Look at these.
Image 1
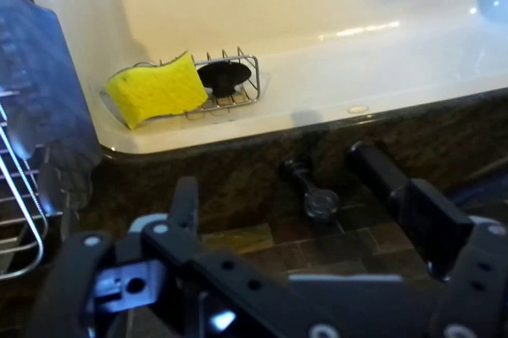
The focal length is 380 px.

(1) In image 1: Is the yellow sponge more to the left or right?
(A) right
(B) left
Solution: (B) left
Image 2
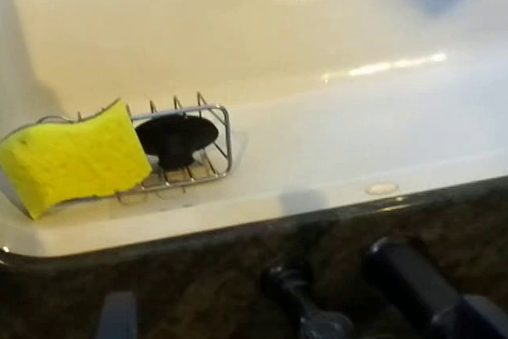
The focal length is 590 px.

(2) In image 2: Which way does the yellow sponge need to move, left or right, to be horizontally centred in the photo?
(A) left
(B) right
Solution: (B) right
